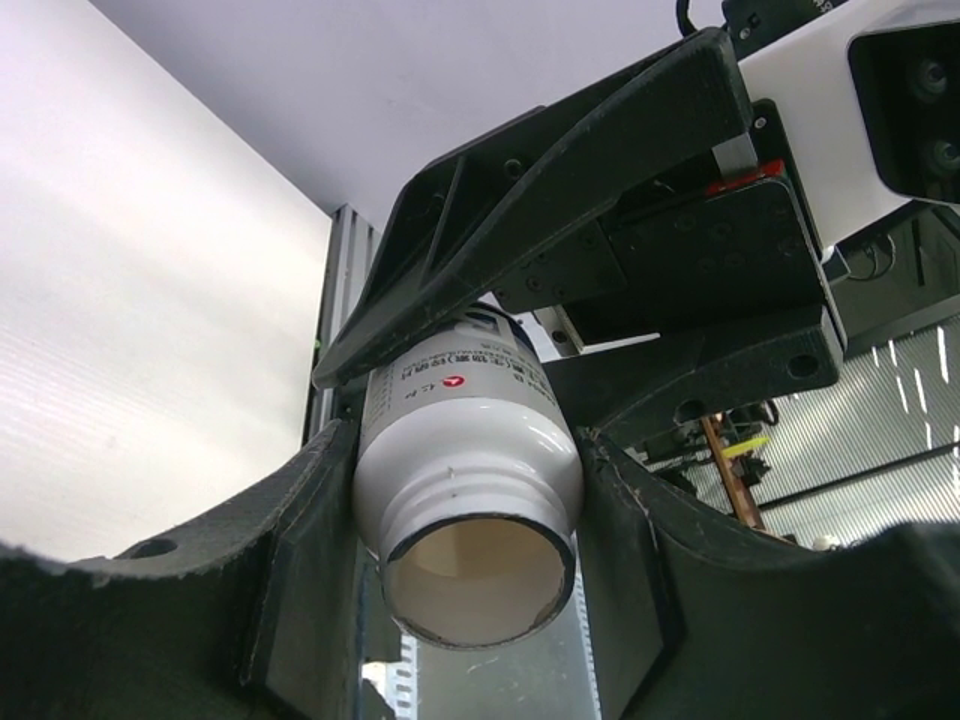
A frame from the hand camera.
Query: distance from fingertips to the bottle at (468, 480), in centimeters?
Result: 4.4
